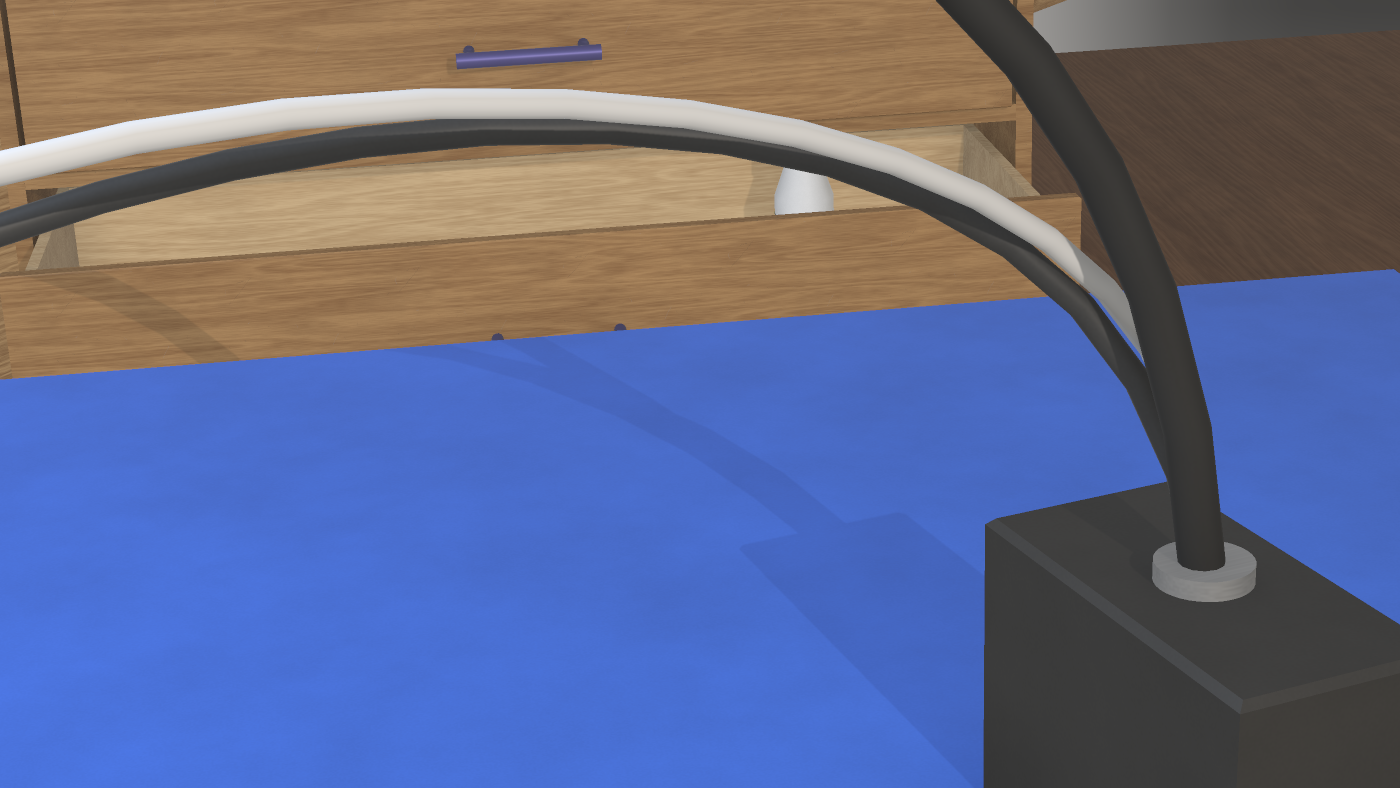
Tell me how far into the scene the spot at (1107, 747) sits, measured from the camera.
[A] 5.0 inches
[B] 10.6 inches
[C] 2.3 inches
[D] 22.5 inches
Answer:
D
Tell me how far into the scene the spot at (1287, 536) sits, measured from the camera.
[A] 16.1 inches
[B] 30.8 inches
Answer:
B
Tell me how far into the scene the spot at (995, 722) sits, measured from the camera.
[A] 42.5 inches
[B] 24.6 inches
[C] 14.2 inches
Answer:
B
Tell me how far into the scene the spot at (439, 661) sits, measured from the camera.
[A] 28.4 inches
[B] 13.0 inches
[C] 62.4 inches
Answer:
A
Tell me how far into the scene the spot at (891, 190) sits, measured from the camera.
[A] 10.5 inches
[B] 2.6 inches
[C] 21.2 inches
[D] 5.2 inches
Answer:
C
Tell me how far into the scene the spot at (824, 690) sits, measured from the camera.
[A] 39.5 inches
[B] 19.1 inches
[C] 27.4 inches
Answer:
C
